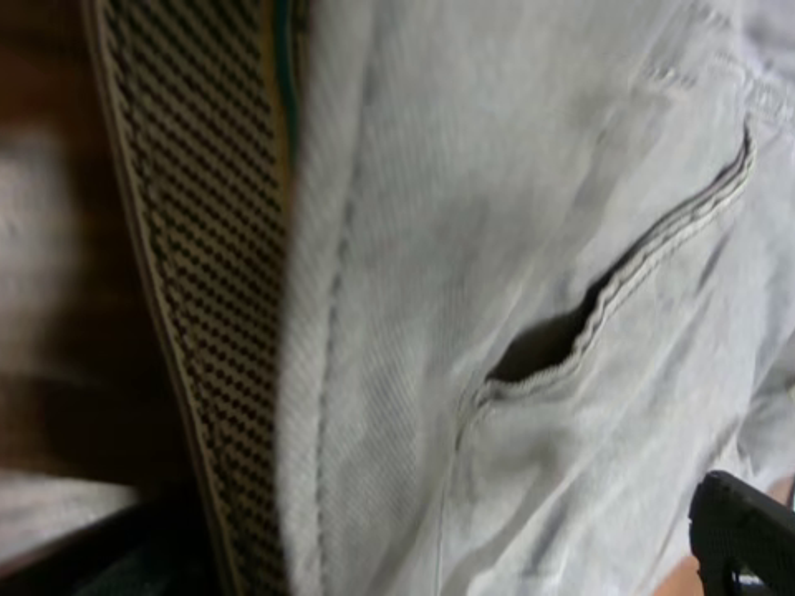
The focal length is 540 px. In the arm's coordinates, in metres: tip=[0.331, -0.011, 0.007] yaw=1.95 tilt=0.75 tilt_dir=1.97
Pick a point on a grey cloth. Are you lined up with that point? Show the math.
Grey cloth: pixel (636, 280)
Where the gripper would land if lowered straight down: (401, 438)
Error right in the image ≈ 0.094 m
Error up in the image ≈ 0.006 m
Image right, in the arm's axes = (cos(yaw), sin(yaw)) = (cos(1.95), sin(1.95)) = (-0.370, 0.929)
Image up, in the arm's axes = (-sin(yaw), cos(yaw)) = (-0.929, -0.370)
Move = error right * image right + error up * image up = 0.094 * (-0.370, 0.929) + 0.006 * (-0.929, -0.370) = (-0.040, 0.085) m
Goal = tip + move = (0.331, -0.011) + (-0.040, 0.085) = (0.291, 0.074) m
Distance to move = sqrt((-0.040)^2 + 0.085^2) = 0.094 m
Lined up (within 0.02 m)? 0.094 >= 0.02, so no
